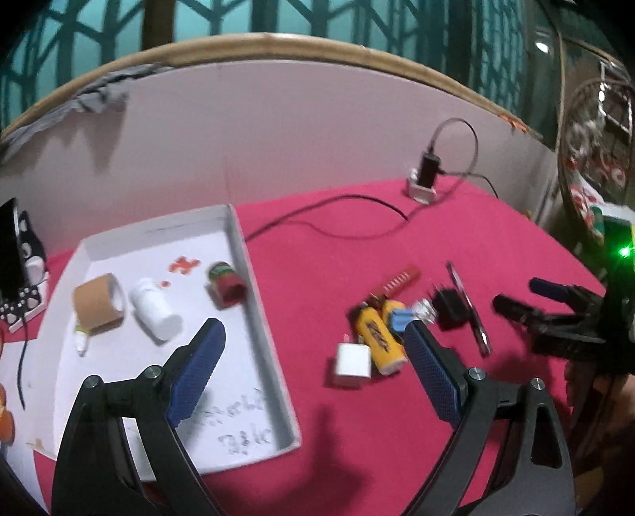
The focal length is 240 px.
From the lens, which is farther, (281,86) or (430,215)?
(430,215)

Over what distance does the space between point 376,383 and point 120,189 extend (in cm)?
43.0

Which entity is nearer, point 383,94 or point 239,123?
point 239,123

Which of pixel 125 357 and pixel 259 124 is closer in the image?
pixel 125 357

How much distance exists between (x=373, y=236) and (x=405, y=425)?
25.8cm

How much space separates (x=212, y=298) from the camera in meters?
0.239

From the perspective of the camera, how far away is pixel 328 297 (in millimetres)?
257

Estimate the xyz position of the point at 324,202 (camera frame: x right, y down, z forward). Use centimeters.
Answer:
(1.7, -10.2, 42.2)

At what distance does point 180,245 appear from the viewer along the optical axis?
0.304 meters

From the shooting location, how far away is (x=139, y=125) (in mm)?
248

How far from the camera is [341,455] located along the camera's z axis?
136mm

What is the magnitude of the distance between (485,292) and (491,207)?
1.111ft

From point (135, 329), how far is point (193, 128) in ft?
0.937

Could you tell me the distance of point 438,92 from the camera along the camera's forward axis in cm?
43.5

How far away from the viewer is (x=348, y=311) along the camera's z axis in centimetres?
24.3

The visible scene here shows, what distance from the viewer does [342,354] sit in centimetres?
18.0

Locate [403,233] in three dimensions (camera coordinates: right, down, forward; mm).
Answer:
(138, -42, 362)
